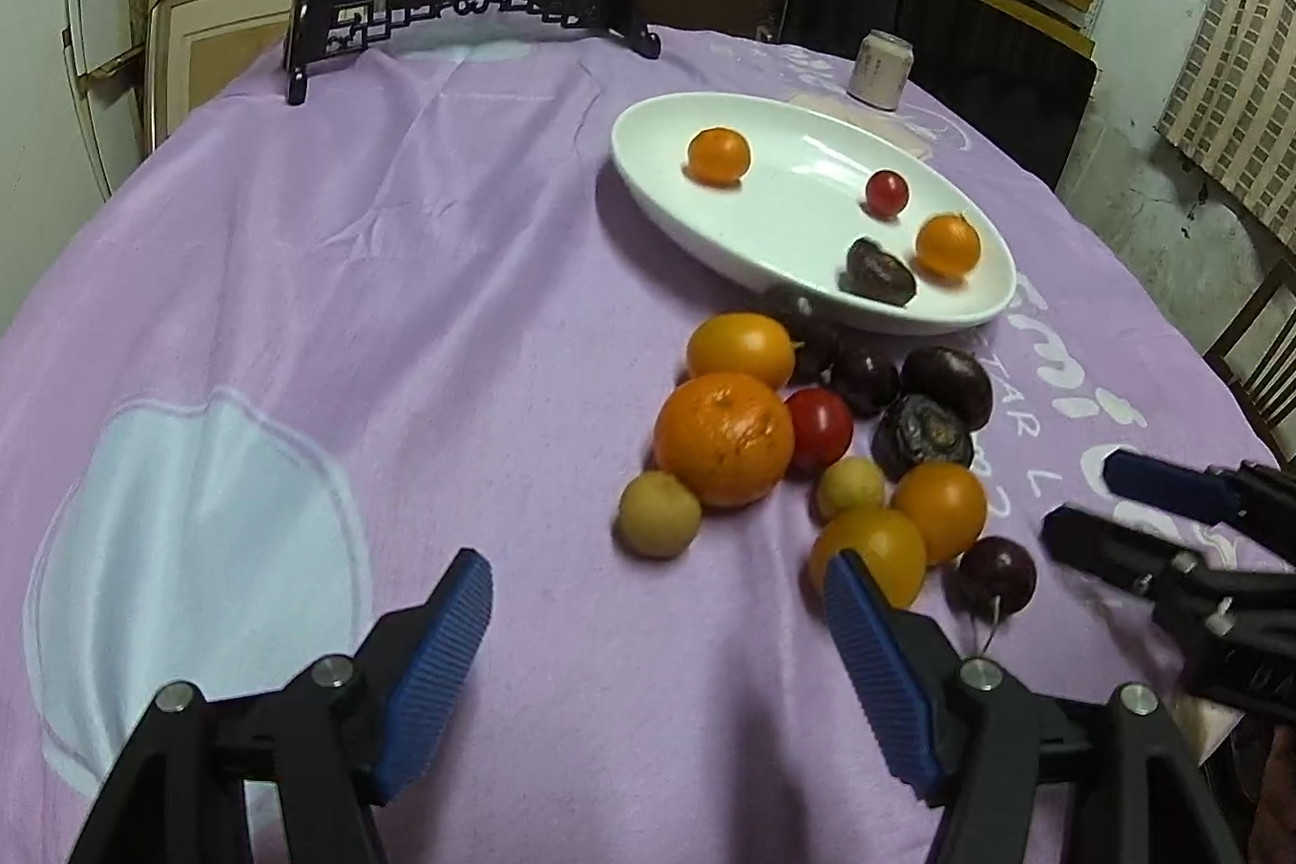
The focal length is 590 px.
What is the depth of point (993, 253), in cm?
31.9
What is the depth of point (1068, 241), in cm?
43.6
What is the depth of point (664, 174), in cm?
32.8
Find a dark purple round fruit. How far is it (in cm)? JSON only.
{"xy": [864, 377], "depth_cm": 22.4}
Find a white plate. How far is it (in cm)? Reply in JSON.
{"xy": [795, 218], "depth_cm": 33.1}
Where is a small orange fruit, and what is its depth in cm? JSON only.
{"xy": [721, 432], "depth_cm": 17.5}
